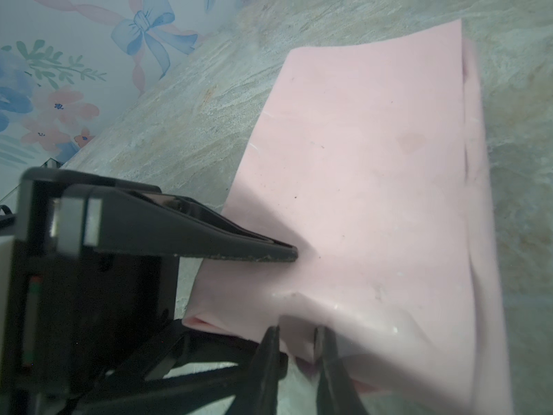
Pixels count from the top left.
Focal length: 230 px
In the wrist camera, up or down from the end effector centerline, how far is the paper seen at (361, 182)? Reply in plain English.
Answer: Roughly 1.7 inches up.
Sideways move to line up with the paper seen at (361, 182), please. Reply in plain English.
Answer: 1.4 inches to the right.
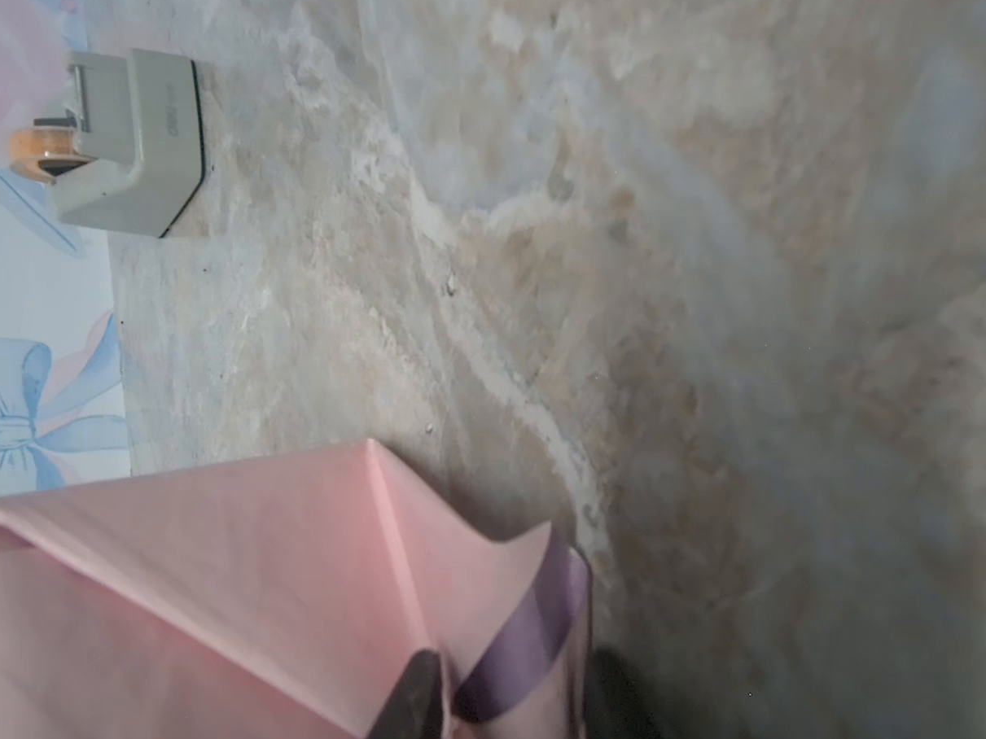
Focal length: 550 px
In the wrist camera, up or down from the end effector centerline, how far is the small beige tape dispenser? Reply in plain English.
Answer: Roughly 2.3 inches up.
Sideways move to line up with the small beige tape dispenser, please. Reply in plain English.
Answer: 6.5 inches to the left.
